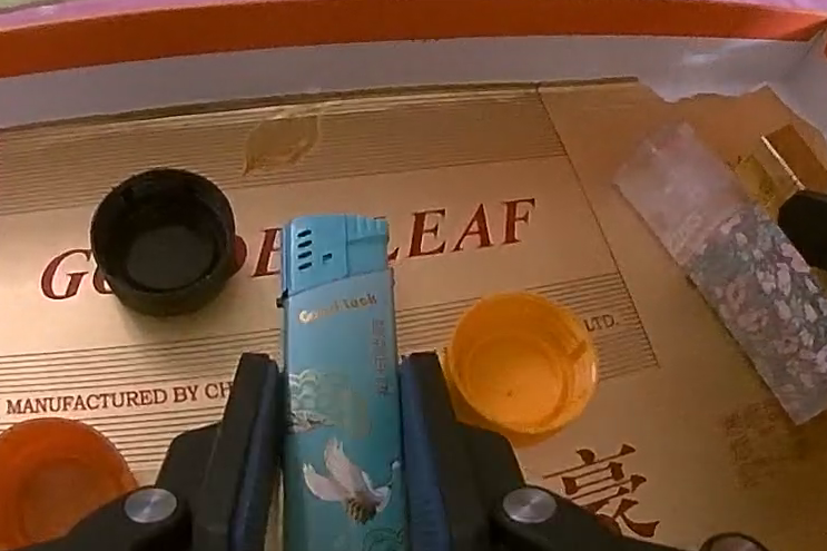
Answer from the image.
[request] Moving the black cap @ [160, 230] horizontally to reach the blue lighter @ [346, 548]: right or left?
[reply] right
[request] Is a gripper opening of 70 millimeters wide enough to fit around the black cap @ [160, 230]?
[reply] yes
[request] The blue lighter @ [346, 548] remains still. In the picture, must the black cap @ [160, 230] travel down or up to get to it?
[reply] down
